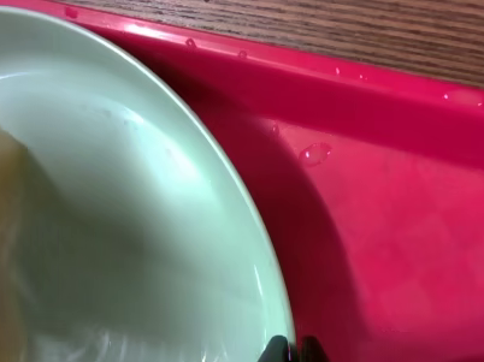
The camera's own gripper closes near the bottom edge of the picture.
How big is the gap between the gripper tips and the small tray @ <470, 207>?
About 5.6 cm straight-line.
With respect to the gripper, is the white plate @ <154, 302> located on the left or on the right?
Hmm, left.
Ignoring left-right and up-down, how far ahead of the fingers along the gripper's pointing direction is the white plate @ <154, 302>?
Estimated 2.4 cm.
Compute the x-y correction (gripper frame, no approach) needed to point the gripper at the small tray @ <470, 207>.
The gripper should go 4.4 cm to the right and 3.2 cm up.
